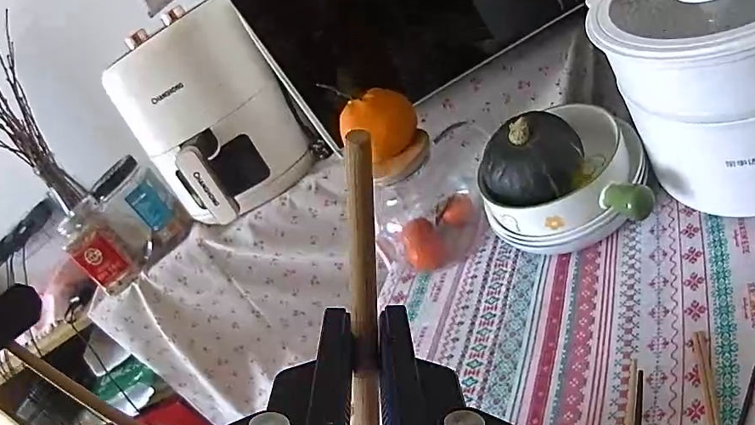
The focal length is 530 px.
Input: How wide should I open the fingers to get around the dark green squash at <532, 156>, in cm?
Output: ~9.5 cm
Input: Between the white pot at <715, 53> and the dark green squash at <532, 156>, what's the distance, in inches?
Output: ~7.8 in
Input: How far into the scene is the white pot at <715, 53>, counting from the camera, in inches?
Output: ~10.8 in
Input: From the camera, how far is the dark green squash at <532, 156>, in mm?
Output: ~447 mm
